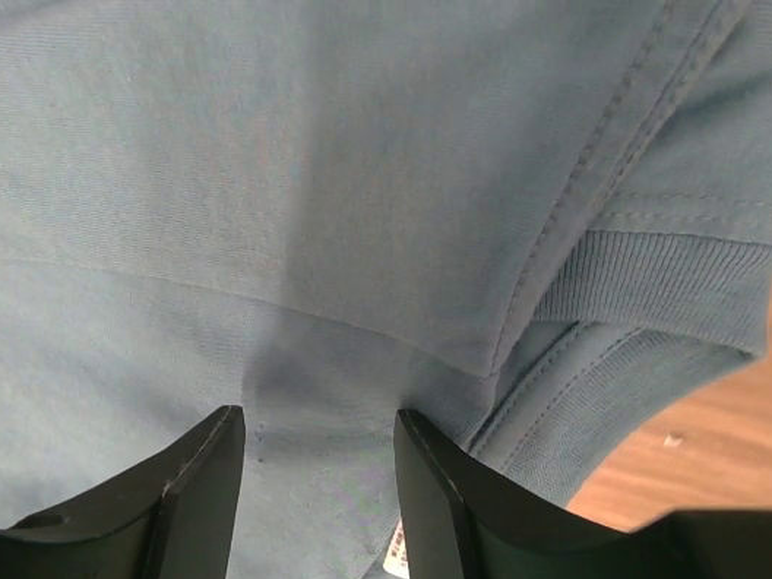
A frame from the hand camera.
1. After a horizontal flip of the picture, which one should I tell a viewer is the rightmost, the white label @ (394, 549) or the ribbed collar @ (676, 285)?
the white label
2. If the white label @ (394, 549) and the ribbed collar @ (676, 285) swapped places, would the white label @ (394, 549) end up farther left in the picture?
no
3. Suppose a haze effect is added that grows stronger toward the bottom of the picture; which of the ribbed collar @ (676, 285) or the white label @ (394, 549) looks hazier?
the white label
